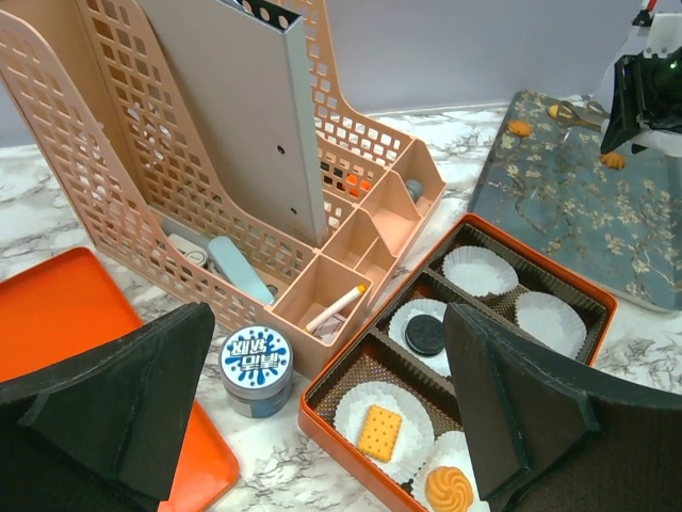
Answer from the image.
Question: What's the length of the vector from the little round tin seen at column 257, row 362 to the counter seen at column 32, row 219?
Answer: 36.5 cm

Question: For the counter seen at column 32, row 219 and the little round tin seen at column 257, row 362, which is farther from the camera?
Answer: the counter

Question: What's the z-distance of the spot at column 47, row 82 from the camera?
Answer: 30.1 cm

Question: Looking at this photo, what's the depth of the spot at column 126, row 319?
Answer: 43.8 cm

Question: Please give distance of the spot at column 126, row 319 from the spot at column 101, row 307.
Answer: 3.2 cm

Question: Compute the depth of the spot at column 579, row 448 in camera coordinates.
Answer: 6.5 cm

Question: From where this photo was taken, how far away is the spot at column 503, row 161?
Answer: 68.7 cm

Question: How far is the spot at column 343, row 408 from where the picture was taken?
Answer: 39.8 cm

